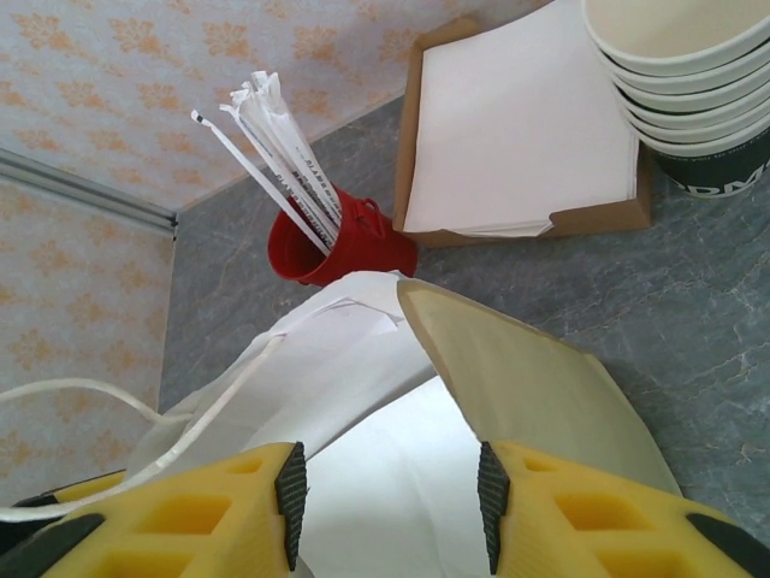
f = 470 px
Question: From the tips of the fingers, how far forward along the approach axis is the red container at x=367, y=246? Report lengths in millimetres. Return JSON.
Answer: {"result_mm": 335}

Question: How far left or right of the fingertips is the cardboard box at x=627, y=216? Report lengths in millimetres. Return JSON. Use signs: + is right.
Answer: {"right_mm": 172}

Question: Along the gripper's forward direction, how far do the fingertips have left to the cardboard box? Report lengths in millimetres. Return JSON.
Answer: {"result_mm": 259}

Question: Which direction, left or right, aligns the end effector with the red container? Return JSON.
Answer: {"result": "left"}

